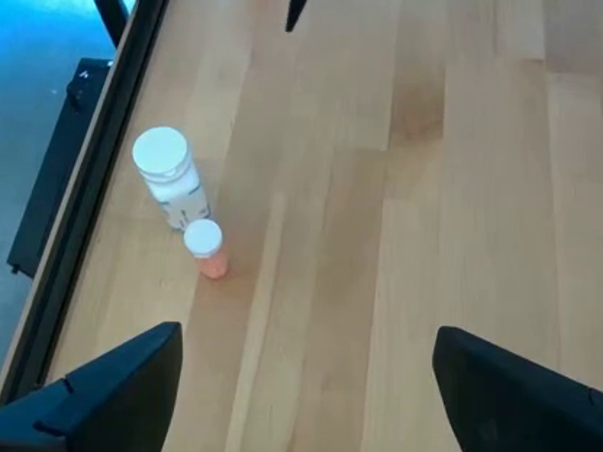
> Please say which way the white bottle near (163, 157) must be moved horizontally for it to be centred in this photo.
Right.
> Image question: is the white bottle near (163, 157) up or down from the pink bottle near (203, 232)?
Up.
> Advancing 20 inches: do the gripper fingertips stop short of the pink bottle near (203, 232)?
No.
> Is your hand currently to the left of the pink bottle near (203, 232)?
No.
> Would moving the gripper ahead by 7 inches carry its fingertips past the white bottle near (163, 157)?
No.
